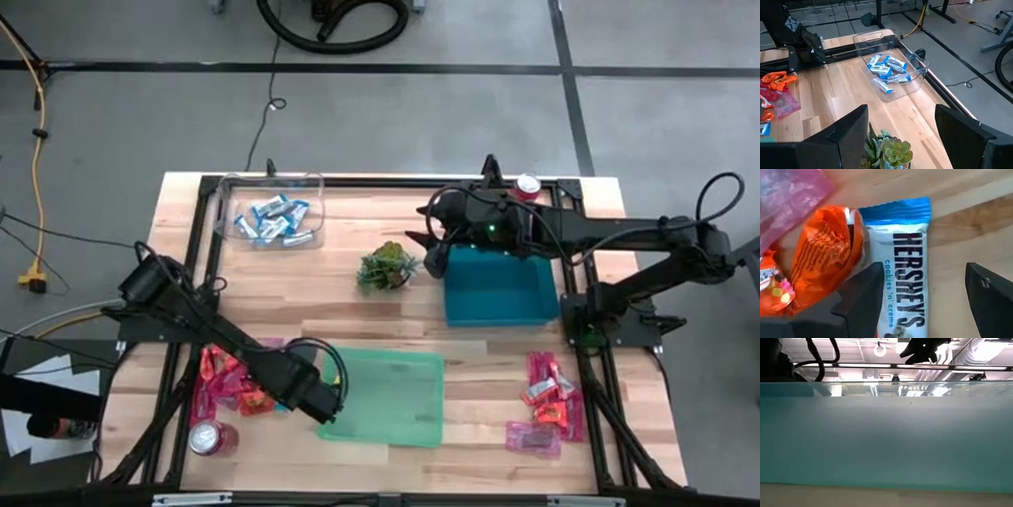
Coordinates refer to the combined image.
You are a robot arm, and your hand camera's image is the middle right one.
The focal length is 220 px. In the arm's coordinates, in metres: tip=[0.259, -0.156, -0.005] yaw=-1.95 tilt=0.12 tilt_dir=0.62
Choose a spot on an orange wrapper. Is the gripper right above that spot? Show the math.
Orange wrapper: at (821, 258)
Going straight down, the gripper lands at: (927, 271)
Offset right in the picture ≈ -0.049 m
Offset up in the picture ≈ 0.010 m
Picture right, in the arm's axes = (cos(yaw), sin(yaw)) = (cos(-1.95), sin(-1.95)) = (-0.370, -0.929)
Picture up, in the arm's axes = (-sin(yaw), cos(yaw)) = (0.929, -0.370)
Move = offset right × picture right + offset up × picture up = -0.049 × (-0.370, -0.929) + 0.010 × (0.929, -0.370) = (0.027, 0.042) m
Goal = tip + move = (0.259, -0.156) + (0.027, 0.042) = (0.286, -0.114) m
Length of the move = √(0.027² + 0.042²) = 0.050 m
Lined up (within 0.02 m)? 0.050 ≥ 0.02, so no
